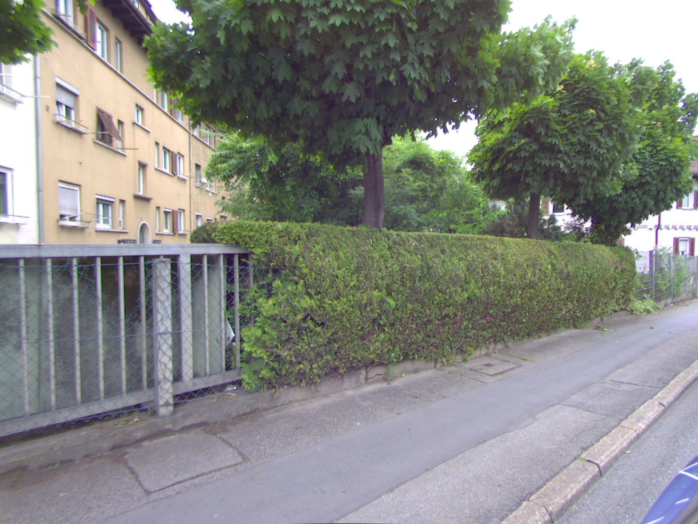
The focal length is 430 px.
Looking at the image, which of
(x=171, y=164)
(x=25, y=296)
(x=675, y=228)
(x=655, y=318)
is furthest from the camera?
(x=675, y=228)

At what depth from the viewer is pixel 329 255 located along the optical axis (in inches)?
157

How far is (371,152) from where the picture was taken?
4.27m

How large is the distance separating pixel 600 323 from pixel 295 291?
305 inches

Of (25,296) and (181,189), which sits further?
(181,189)

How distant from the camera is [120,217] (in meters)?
17.0

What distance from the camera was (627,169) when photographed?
777 cm

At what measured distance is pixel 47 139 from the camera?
40.3 feet

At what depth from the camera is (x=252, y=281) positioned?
3704mm

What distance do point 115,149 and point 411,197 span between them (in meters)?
11.4

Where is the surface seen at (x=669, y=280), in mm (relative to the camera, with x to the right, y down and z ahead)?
(9479, 515, 12894)

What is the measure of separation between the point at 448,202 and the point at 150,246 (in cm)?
1062

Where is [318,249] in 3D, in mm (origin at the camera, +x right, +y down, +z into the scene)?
(-278, -109, 3904)

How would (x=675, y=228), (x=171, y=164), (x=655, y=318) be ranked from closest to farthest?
(x=655, y=318), (x=171, y=164), (x=675, y=228)

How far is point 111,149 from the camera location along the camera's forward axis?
16.0m

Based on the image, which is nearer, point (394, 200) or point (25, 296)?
point (25, 296)

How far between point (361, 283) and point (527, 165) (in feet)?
14.0

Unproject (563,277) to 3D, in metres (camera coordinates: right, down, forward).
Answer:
(3.68, 0.25, 7.46)

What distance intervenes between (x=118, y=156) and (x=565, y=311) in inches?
635

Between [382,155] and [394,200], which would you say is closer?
[382,155]

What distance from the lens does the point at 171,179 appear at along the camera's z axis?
22.2m

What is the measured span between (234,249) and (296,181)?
9001 mm

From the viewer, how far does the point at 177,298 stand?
340 cm
